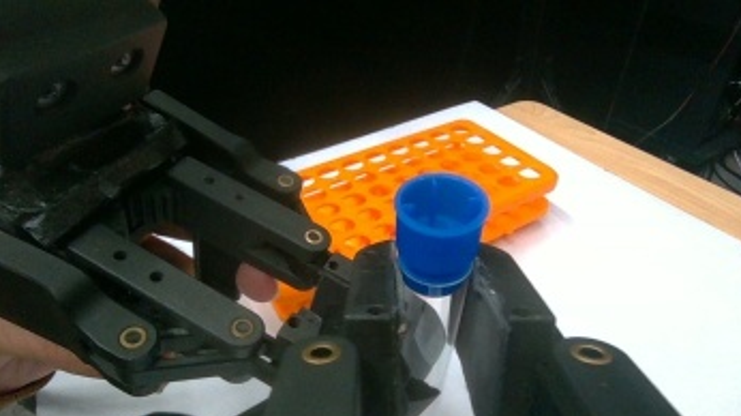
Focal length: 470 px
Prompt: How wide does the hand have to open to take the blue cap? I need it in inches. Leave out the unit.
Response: 0.5

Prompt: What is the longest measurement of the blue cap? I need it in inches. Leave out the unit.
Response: 0.8

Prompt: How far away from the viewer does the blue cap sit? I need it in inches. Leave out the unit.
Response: 2.7

